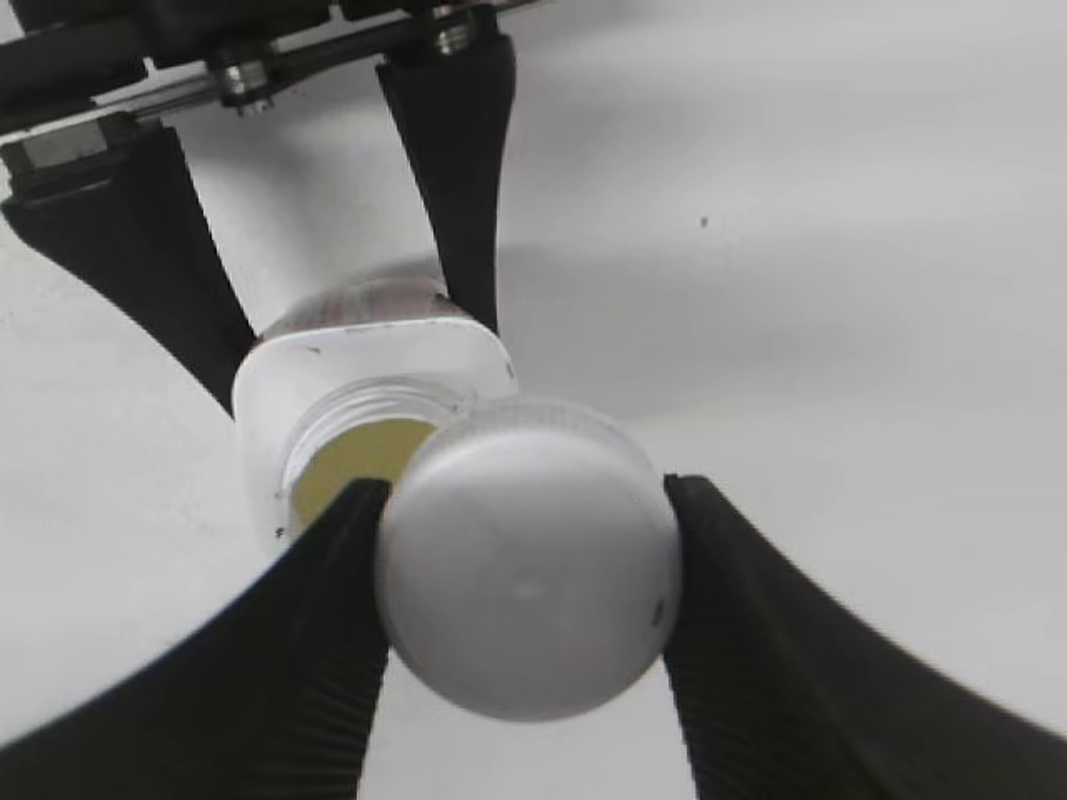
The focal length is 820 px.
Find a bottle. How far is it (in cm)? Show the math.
Location: (372, 365)
Opposite edges: (242, 454), (472, 319)
Span in pixels = sqrt((472 - 242)^2 + (454 - 319)^2) = 267 px
Real span ≈ 5.2 cm
Depth = focal length * real span / span in pixels = 820 * 5.2 / 267 = 16.0 cm
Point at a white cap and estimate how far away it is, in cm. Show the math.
Location: (530, 559)
Opposite edges: (528, 400), (528, 719)
Span in pixels = 719 - 400 = 319 px
Real span ≈ 4.2 cm
Depth = focal length * real span / span in pixels = 820 * 4.2 / 319 = 10.8 cm
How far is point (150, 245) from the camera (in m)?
0.152
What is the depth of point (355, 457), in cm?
14.5
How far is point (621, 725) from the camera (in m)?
0.303
